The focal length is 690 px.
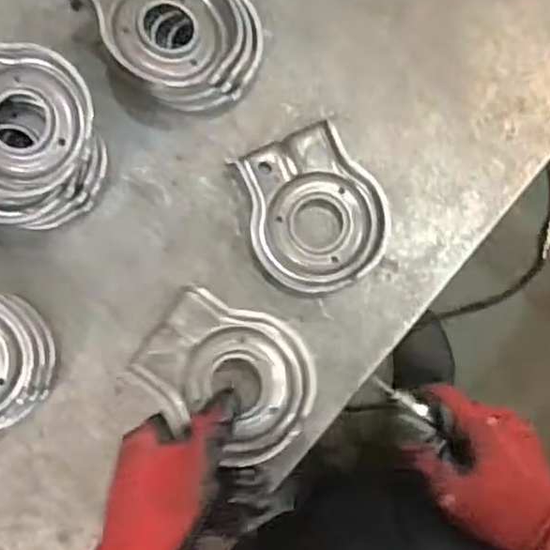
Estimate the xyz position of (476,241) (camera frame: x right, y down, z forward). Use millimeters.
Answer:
(157, -26, 535)

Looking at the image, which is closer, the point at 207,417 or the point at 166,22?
the point at 207,417

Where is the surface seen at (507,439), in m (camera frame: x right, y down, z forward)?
(0.152, 0.108, 0.446)

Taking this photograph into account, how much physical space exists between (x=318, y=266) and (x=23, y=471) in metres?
0.282

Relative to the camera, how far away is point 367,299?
53.3cm

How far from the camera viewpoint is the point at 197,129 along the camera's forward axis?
0.552 metres

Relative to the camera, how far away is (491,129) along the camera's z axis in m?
0.541

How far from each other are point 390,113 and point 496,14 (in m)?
0.115

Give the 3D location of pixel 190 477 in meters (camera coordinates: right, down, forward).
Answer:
(-0.051, 0.122, 0.411)

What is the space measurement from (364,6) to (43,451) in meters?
0.433

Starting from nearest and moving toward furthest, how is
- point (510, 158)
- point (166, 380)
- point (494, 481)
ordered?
1. point (494, 481)
2. point (166, 380)
3. point (510, 158)

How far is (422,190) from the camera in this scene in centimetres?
54.1

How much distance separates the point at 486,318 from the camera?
4.250ft

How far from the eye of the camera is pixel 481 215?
53.7 centimetres

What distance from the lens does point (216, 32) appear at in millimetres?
528

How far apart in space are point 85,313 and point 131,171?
119 mm

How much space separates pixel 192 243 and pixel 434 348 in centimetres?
81.8

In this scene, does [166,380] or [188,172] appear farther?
[188,172]

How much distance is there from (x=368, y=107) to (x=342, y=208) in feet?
0.291

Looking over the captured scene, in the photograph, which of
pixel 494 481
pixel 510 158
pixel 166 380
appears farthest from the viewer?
pixel 510 158

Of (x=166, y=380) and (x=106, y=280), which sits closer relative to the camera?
(x=166, y=380)

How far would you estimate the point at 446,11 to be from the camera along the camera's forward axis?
54.7 cm

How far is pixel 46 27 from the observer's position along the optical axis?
21.93 inches
